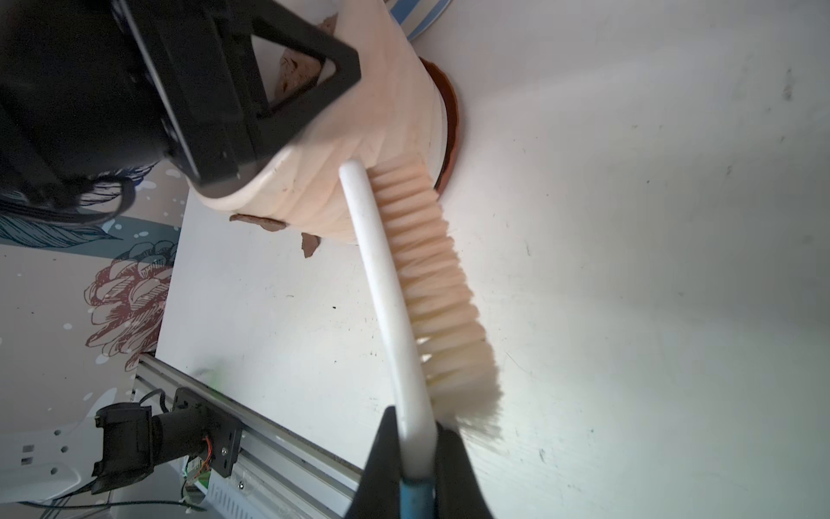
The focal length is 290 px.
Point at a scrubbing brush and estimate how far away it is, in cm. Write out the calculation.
Location: (381, 199)
Edges: (378, 322), (470, 302)
Span in pixels = sqrt((470 - 378)^2 + (322 - 302)^2) = 94 px
Physical span: about 3.0 cm
Distance = focal length * physical span / span in pixels = 290 * 3.0 / 94 = 9.3 cm
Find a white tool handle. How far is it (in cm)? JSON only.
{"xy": [413, 408], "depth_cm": 7.6}
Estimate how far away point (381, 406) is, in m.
0.314
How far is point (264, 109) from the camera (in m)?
0.130
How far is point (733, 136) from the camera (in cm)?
20.4
